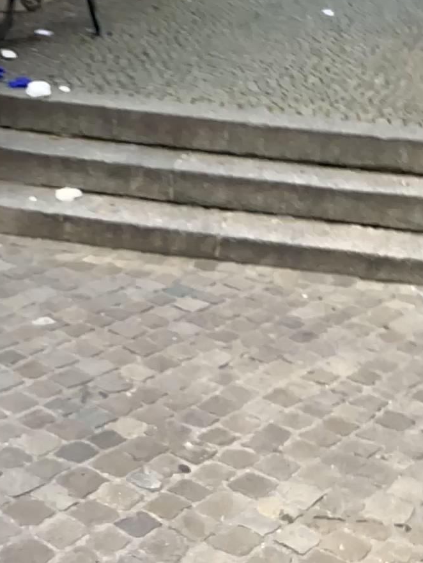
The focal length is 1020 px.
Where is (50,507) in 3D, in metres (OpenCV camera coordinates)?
(-0.35, 0.49, 2.18)

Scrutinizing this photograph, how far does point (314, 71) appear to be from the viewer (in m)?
5.07

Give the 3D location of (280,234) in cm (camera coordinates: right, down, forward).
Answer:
(25, -17, 380)

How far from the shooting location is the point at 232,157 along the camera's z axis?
4.18 metres

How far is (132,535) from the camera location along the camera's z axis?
6.93ft

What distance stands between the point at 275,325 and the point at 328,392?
17.8 inches

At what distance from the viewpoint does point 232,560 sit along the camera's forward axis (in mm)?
2062

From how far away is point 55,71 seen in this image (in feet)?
15.8

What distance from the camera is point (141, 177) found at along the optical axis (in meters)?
4.14

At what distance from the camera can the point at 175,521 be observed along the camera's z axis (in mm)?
2170

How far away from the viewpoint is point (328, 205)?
13.1 ft

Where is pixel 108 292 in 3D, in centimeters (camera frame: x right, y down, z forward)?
(-34, 3, 335)

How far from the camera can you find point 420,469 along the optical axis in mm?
2462
